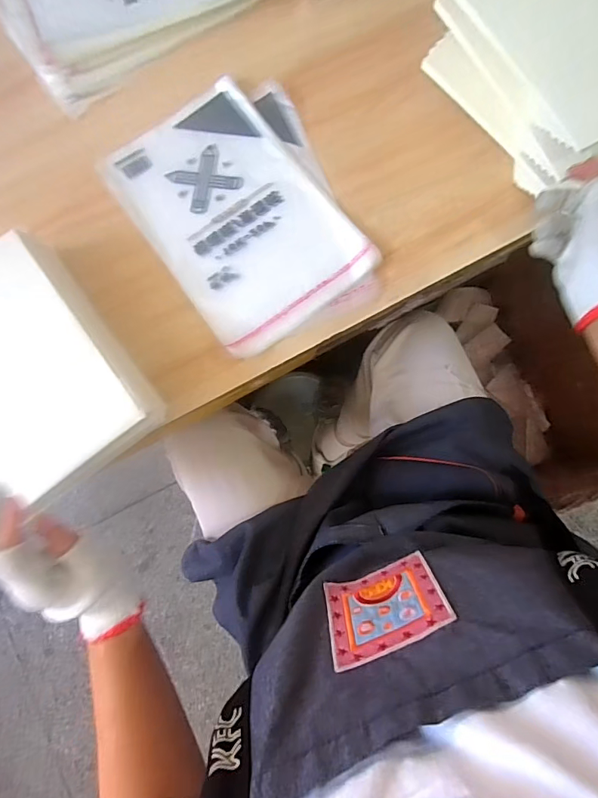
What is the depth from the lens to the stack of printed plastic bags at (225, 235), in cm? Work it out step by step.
Opposite edges: (168, 120), (312, 316)
True size across the line of sight ~ 30.0 cm
Size in the image = sqrt((312 - 168)**2 + (316 - 120)**2) = 243 px
Focal length ~ 430 px
Distance = focal length * true size / size in the image = 430 * 30.0 / 243 = 53.1 cm
